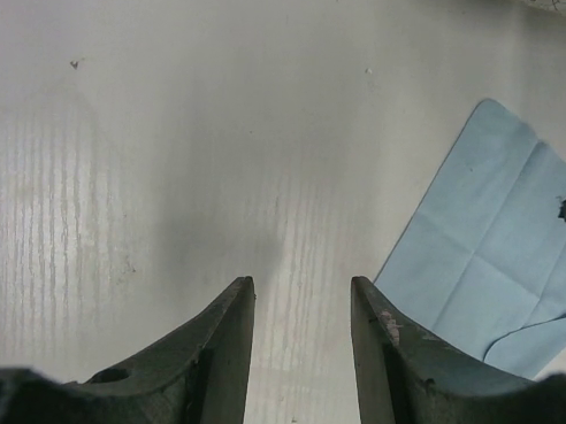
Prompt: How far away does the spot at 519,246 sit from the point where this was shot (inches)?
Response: 8.8 in

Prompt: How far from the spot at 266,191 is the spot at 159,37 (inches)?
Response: 2.8 in

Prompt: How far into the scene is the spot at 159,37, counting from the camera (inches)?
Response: 6.8 in

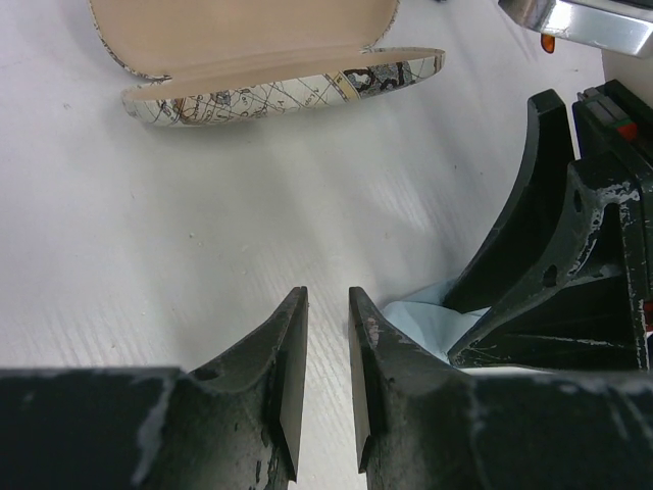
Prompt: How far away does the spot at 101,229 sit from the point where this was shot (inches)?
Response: 6.9 in

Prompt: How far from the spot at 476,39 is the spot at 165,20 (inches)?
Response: 8.2 in

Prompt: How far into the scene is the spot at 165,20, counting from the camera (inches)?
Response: 7.4 in

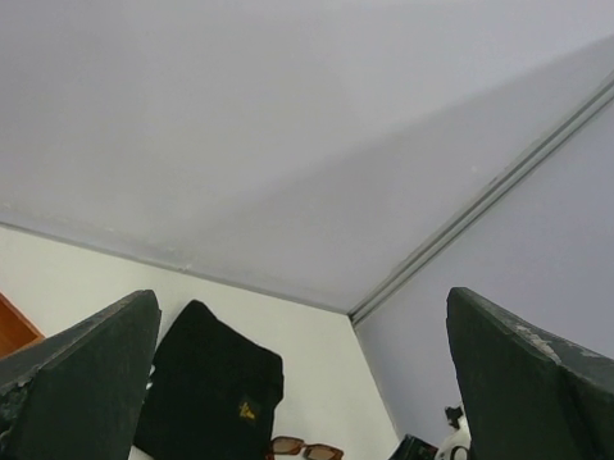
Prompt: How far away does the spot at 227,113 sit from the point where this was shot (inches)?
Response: 28.7 in

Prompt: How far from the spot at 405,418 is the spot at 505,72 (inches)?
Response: 27.4 in

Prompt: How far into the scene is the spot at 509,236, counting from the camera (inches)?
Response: 38.6 in

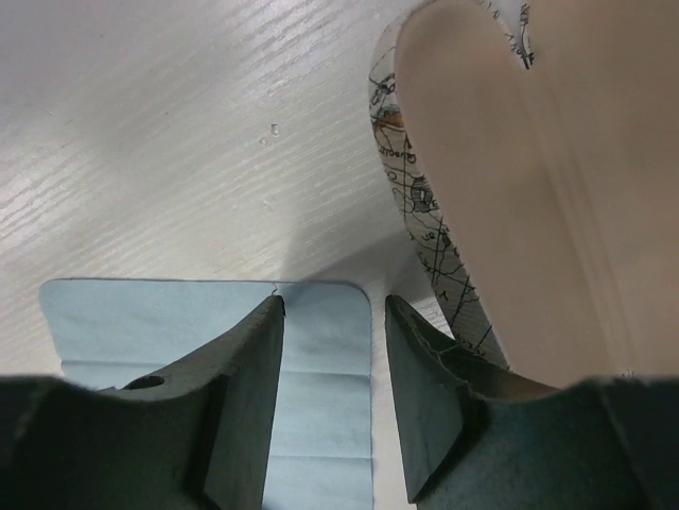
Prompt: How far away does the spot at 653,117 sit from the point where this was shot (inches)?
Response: 4.4 in

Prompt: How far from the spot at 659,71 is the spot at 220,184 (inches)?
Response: 5.1 in

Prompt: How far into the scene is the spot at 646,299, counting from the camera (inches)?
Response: 5.1 in

